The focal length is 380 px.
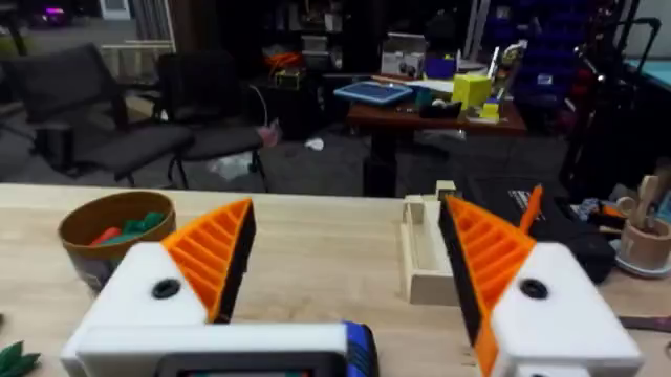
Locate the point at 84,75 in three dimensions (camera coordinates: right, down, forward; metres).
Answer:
(-1.312, -0.547, 1.967)

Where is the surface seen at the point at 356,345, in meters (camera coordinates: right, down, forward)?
(0.018, 0.175, 0.410)

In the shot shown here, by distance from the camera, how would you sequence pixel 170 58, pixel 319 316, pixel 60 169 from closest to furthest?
pixel 319 316 → pixel 60 169 → pixel 170 58

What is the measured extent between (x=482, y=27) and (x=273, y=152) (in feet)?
7.030

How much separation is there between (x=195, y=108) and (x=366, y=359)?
7.337 ft

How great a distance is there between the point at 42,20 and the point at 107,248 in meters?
5.161

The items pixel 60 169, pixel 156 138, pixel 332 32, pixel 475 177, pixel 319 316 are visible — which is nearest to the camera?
pixel 319 316

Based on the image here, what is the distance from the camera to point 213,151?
2057mm

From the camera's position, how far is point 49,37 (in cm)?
427.4

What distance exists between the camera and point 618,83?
1652 mm

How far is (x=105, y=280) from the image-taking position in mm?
486

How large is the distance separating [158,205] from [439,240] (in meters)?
0.418

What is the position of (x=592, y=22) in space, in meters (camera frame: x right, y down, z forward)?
(2.216, -1.403, 3.355)

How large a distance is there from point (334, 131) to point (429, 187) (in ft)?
4.274

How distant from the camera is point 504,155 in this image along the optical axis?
3.040m

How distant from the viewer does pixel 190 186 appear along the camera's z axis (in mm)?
2644

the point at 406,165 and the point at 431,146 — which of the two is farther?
the point at 431,146

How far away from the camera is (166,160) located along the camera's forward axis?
2.783 m

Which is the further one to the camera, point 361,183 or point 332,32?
point 332,32

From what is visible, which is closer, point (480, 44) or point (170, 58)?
point (170, 58)

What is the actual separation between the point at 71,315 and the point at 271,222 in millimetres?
305

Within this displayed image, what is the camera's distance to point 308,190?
259.6cm

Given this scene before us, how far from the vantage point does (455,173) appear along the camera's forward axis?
2.757 meters
